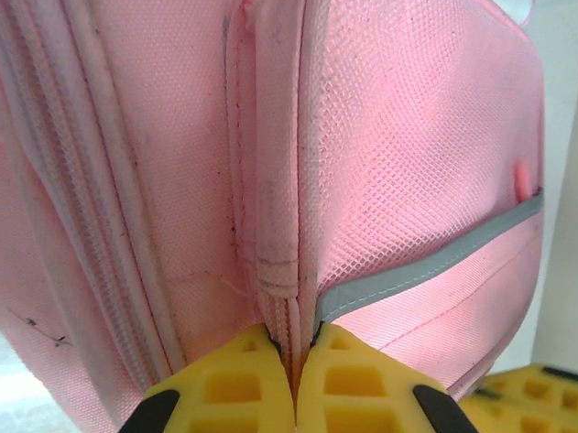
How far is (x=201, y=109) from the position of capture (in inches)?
3.32

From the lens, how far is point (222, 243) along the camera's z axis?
95mm

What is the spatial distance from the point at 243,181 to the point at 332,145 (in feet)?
0.08

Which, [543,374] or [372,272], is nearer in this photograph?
[372,272]

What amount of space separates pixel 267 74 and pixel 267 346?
59mm

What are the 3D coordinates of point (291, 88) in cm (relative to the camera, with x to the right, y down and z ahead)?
(0.1, -2.7, 7.4)

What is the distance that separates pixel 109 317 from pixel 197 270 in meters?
0.03

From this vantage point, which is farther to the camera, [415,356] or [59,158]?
[415,356]

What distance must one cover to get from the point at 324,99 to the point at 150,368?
8.3 cm

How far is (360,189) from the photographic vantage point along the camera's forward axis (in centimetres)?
9.7

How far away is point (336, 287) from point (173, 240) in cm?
4.4

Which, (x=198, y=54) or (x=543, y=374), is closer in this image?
(x=198, y=54)

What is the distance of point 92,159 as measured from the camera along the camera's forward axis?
0.08 metres

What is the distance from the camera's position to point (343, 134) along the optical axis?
85 mm

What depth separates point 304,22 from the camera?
71mm

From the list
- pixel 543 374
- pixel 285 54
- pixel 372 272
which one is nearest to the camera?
pixel 285 54

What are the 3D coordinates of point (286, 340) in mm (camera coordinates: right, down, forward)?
(-1, 28, 80)

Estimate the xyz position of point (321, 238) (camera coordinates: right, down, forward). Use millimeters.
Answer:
(8, 5, 85)

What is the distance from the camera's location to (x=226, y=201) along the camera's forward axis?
0.09 m

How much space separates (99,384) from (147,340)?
0.083ft

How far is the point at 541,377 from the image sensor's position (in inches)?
6.26

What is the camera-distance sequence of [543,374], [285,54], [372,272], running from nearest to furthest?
[285,54], [372,272], [543,374]

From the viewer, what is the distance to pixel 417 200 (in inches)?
4.41
